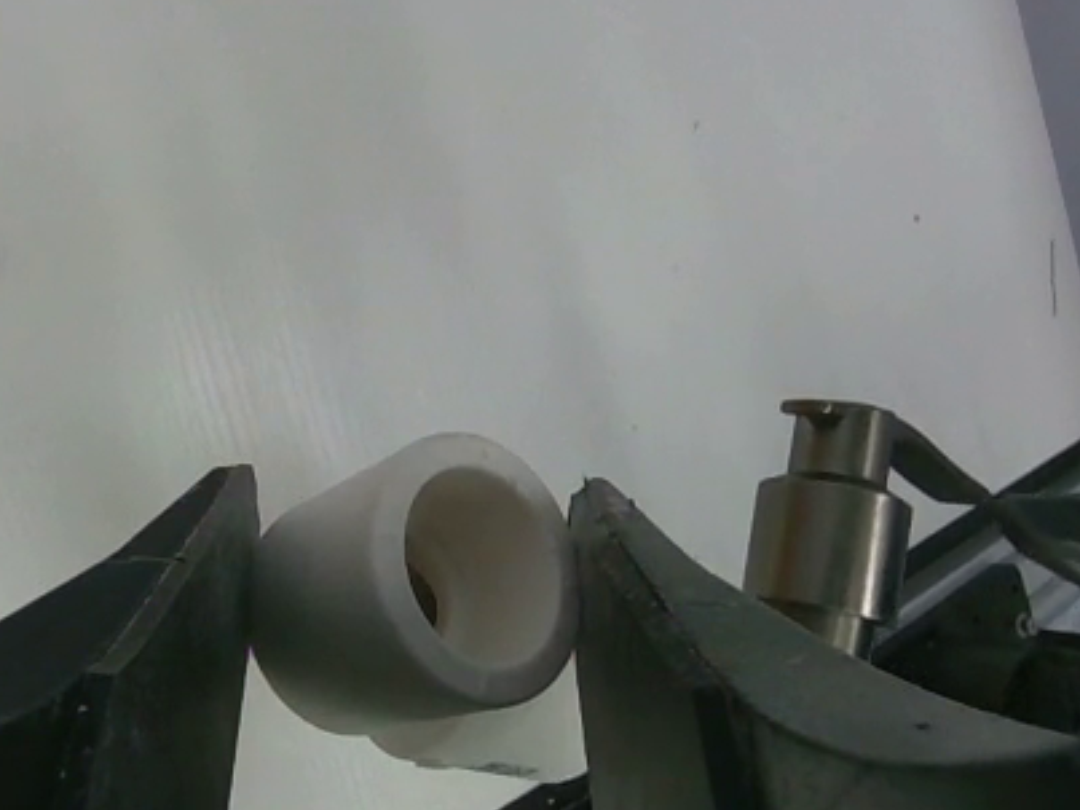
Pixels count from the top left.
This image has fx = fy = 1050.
Say someone nudges the white plastic cylindrical fitting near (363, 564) straight toward the middle of the picture. Would it slide left or right? -> right
Does moving the white plastic cylindrical fitting to the image centre require increasing its x-coordinate? -> yes
